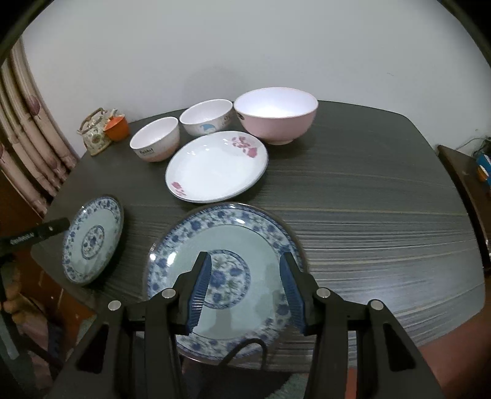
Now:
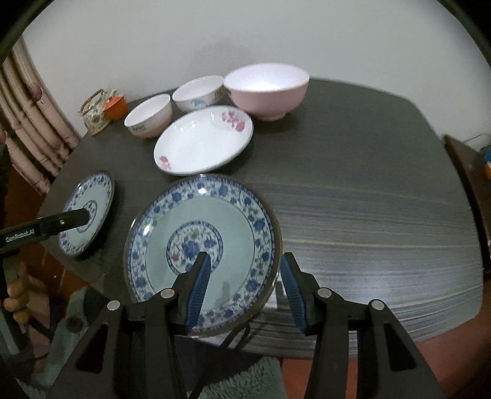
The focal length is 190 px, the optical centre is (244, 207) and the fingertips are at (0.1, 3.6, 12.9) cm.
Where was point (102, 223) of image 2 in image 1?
[113, 251]
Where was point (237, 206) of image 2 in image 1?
[260, 233]
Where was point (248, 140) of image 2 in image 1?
[265, 167]
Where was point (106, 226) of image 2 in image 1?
[117, 254]
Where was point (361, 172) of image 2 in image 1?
[368, 192]
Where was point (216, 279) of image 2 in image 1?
[245, 305]
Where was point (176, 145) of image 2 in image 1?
[188, 171]
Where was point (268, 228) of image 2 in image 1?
[294, 254]
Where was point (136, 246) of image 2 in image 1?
[156, 277]
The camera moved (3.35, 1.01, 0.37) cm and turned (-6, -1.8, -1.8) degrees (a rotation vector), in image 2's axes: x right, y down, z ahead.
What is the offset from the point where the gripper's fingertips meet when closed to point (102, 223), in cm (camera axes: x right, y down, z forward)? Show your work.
Same point in image 1: (113, 251)
Lens distortion: too large to triangulate
Depth ~ 23.4 cm
Right of the camera ~ -22.0 cm
Down from the camera ~ 2.5 cm
From the fingertips = (right, down, depth) - fingertips = (-22.0, 2.5, 23.4) - (0.1, 3.6, 12.9) = (-22.1, -1.1, 10.5) cm
If I closed now, would that point be between the fingertips? no
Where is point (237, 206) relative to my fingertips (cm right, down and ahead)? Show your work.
Same point in image 1: (260, 233)
Lens distortion: small
Corrected for the turn = (260, 233) rotated by (6, 1.8, 1.8) degrees = (265, 214)
Shift in x = 265 - 237 = 28 px
Pixels from centre = 265 - 244 = 21 px
Depth = (focal length * move right - pixels from centre * move ahead) / shift = (190 * 3.35 - 21 * 0.37) / 28 = (636.5 - 7.77) / 28 = 628.73 / 28 = 22.5 cm
Right of the camera = (x - centre x) * depth / focal length = (237 - 244) * 22.5 / 190 = -0.8 cm
Down from the camera = (y - centre y) * depth / focal length = (206 - 207) * 22.5 / 190 = -0.1 cm
From the fingertips = (right, down, depth) - fingertips = (-0.8, -0.1, 22.5) - (0.1, 3.6, 12.9) = (-0.9, -3.7, 9.6) cm
If I closed now, would that point be between the fingertips? no
